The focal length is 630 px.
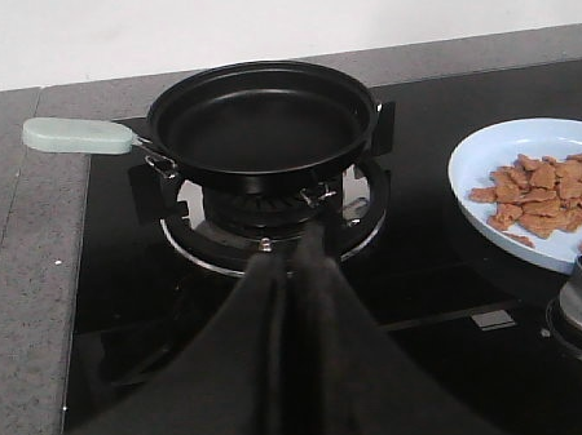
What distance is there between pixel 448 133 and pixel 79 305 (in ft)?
1.146

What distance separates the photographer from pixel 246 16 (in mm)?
682

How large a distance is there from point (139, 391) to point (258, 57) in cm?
67.6

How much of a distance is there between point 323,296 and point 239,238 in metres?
0.360

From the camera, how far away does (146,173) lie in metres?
0.440

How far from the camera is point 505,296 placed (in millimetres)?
421

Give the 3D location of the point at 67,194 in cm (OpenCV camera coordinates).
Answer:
(-18.5, -2.0, 53.2)

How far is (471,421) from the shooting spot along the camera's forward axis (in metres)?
0.067

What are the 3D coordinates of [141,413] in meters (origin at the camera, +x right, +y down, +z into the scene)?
(-0.015, 0.020, 0.068)

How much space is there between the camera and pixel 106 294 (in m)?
0.437

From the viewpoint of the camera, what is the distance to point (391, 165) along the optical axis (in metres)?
0.542

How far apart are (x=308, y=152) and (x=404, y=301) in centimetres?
11.9

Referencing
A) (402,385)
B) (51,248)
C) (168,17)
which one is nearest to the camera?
(402,385)

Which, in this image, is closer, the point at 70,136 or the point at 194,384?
the point at 194,384

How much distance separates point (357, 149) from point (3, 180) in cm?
32.2

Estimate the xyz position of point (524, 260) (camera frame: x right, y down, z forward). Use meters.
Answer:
(0.159, 0.029, 0.438)

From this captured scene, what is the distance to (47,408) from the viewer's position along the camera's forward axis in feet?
1.227

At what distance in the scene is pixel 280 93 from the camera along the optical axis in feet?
1.663

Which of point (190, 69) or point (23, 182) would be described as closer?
point (23, 182)

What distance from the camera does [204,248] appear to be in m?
0.446

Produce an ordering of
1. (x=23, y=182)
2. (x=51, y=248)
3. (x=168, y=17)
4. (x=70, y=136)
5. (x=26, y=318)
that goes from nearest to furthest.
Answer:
(x=70, y=136)
(x=26, y=318)
(x=51, y=248)
(x=23, y=182)
(x=168, y=17)
